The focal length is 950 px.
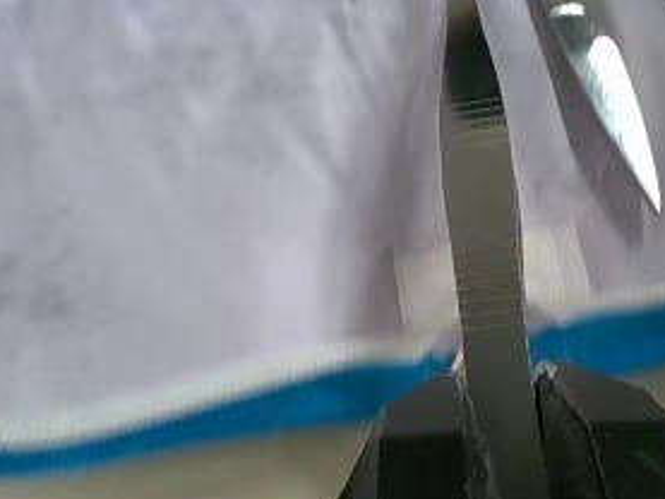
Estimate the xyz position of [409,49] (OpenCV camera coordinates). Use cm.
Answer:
(1.3, -3.2, 15.3)

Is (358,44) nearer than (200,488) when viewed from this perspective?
No

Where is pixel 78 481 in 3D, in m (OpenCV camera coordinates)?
(-0.035, 0.032, 0.132)

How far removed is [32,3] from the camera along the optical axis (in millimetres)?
165

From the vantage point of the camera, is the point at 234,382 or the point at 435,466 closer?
the point at 435,466

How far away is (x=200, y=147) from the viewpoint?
0.488 ft

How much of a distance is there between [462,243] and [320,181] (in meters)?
0.047

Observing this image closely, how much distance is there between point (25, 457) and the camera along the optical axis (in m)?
0.131

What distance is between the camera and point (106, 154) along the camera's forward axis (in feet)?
0.489

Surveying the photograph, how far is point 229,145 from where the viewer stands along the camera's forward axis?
0.149m

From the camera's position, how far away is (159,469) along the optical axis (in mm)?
131

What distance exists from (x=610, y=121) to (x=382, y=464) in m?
0.086

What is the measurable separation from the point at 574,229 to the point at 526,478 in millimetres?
61

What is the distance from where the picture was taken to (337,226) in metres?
0.141

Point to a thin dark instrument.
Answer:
[478,209]

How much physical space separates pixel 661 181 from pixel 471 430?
0.070 metres

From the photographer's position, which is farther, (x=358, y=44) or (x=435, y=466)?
(x=358, y=44)

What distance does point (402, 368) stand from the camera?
0.132 metres
